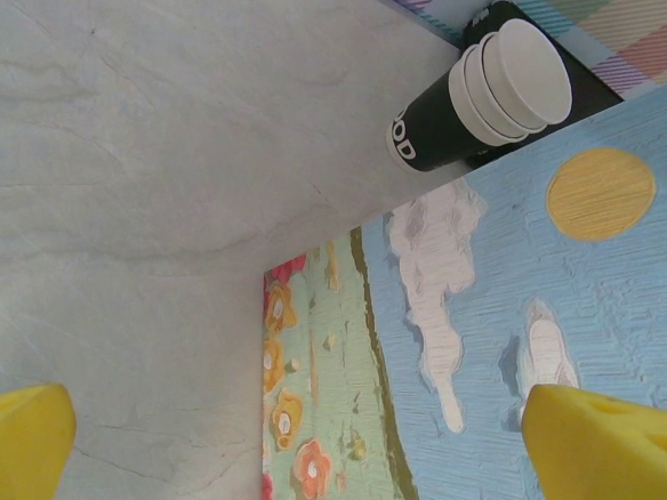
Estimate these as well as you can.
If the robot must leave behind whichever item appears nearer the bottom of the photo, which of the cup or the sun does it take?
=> The cup.
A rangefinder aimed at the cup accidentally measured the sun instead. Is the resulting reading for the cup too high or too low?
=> Too low.
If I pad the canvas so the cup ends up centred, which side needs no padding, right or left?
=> Left.
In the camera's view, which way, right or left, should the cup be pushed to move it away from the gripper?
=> Right.
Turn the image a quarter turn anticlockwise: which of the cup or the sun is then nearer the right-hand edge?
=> The sun.
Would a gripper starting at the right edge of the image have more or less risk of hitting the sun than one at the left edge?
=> More.
